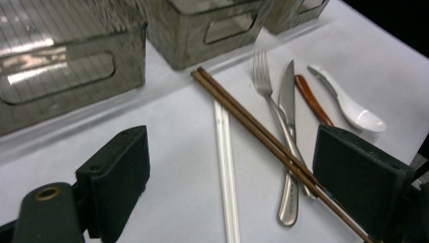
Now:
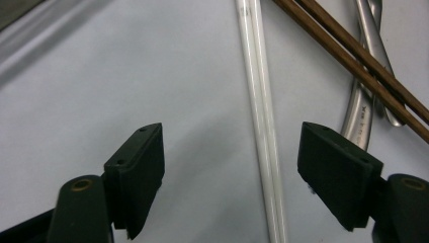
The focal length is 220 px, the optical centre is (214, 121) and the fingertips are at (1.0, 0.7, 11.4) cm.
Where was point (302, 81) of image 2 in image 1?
[253, 165]
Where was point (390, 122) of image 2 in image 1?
[308, 195]
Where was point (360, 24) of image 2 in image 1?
[285, 138]
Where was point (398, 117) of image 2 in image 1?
[312, 191]
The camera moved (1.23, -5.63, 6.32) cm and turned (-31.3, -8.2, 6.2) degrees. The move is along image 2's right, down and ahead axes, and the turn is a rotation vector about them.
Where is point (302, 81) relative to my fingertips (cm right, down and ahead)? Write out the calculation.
Match in image 1: (253, 165)
Lens distortion: small
With the camera's turn undone = (253, 165) rotated by (31.3, 8.2, -6.2) degrees = (288, 33)
Parallax in y = 33 - 81 = -48 px
Pixels from centre = 33 - 121 = -88 px
Depth = (focal length × move down - pixels from centre × move ahead) / parallax = (220 × (-5.63) - (-88) × 6.32) / (-48) = (-1238.6 - (-556.16)) / (-48) = -682.44 / (-48) = 14.2 cm
Right of the camera = (x - centre x) × depth / focal length = (302 - 214) × 14.2 / 220 = 5.7 cm
Down from the camera = (y - centre y) × depth / focal length = (81 - 121) × 14.2 / 220 = -2.6 cm
Offset = (right, down, depth) - fingertips = (5.7, -2.6, 14.2) - (1.0, 0.7, 11.4) = (4.7, -3.3, 2.8) cm
Would the fingertips close on that exact spot? no
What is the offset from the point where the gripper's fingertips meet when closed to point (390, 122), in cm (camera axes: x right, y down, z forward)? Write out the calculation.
Match in image 1: (308, 195)
Lens distortion: small
With the camera's turn undone = (308, 195) rotated by (31.3, 8.2, -6.2) degrees = (348, 59)
Parallax in y = 59 - 122 = -63 px
Pixels from centre = 59 - 121 = -62 px
Depth = (focal length × move down - pixels from centre × move ahead) / parallax = (220 × (-5.63) - (-62) × 6.32) / (-63) = (-1238.6 - (-391.84)) / (-63) = -846.76 / (-63) = 13.4 cm
Right of the camera = (x - centre x) × depth / focal length = (390 - 214) × 13.4 / 220 = 10.7 cm
Down from the camera = (y - centre y) × depth / focal length = (122 - 121) × 13.4 / 220 = 0.1 cm
Offset = (right, down, depth) - fingertips = (10.7, 0.1, 13.4) - (1.0, 0.7, 11.4) = (9.7, -0.6, 2.0) cm
Would the fingertips close on that exact spot? no
